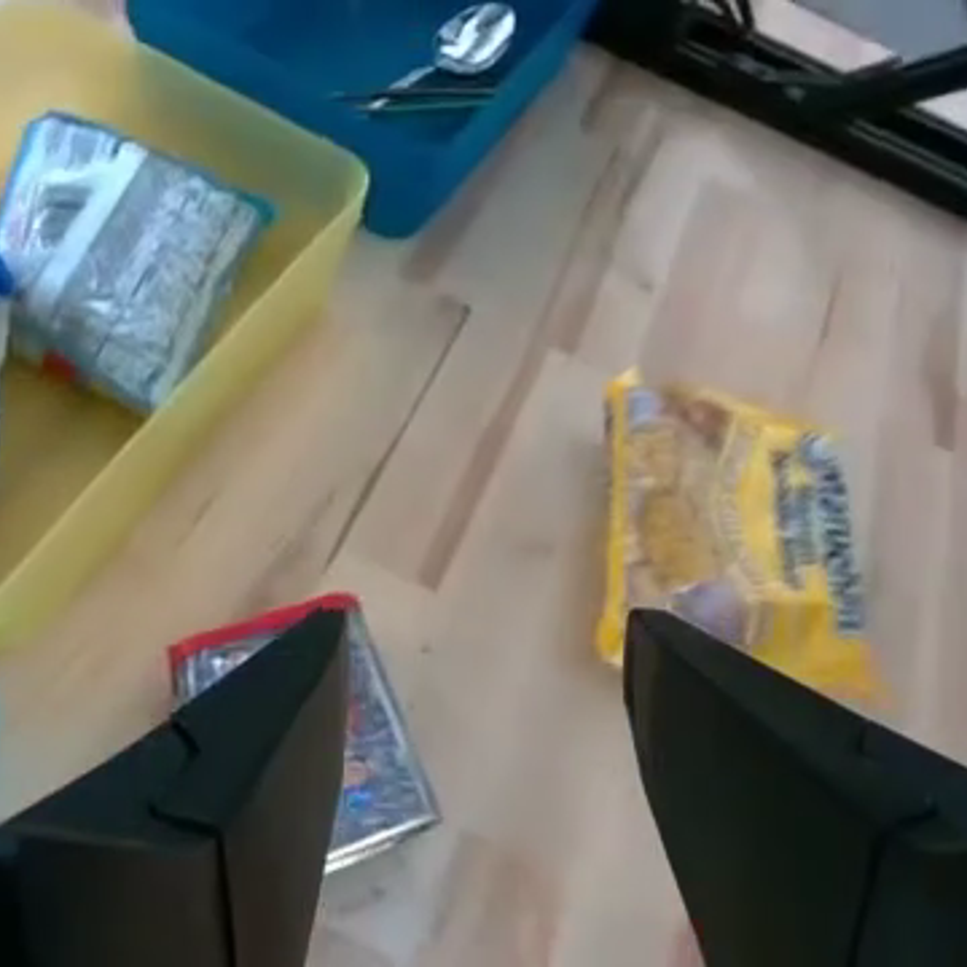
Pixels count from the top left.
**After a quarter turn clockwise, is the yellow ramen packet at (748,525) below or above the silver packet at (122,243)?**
Below

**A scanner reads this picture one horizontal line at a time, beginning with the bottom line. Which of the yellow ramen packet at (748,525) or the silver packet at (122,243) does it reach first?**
The yellow ramen packet

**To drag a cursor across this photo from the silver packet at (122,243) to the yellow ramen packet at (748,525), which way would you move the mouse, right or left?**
Right

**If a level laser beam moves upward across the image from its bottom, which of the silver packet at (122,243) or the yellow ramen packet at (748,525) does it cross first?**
The yellow ramen packet

